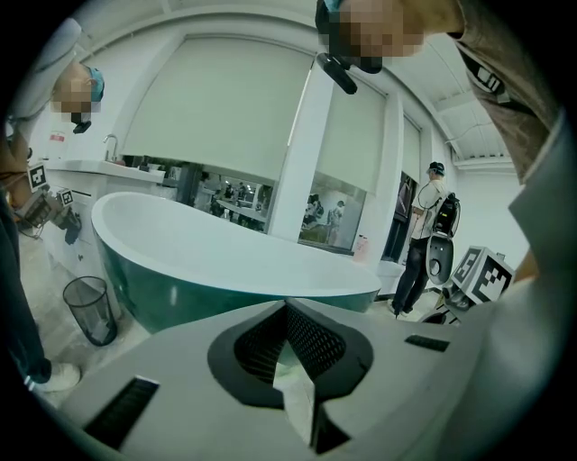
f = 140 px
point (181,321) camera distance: 20.5cm
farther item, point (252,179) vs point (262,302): Point (252,179)
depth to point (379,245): 117.7cm
